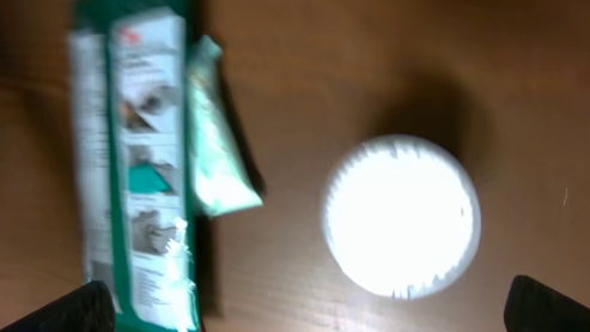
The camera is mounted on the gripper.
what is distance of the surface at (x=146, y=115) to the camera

30.0 cm

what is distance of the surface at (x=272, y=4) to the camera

30.1 cm

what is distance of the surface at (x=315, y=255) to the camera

30.0 cm

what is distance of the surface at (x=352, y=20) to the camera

28.3 cm

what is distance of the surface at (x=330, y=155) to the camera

29.2 cm

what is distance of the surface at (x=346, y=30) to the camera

28.5 cm

